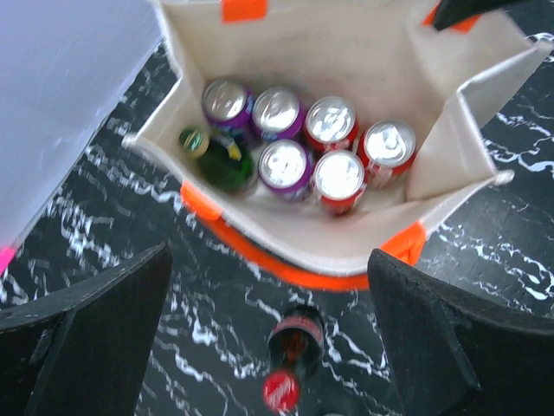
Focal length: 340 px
TCP advance needed to reach the bottle at x=290, y=347: 2.4 cm.
left/right shift for the bottle at x=290, y=347: Right by 2.0 cm.
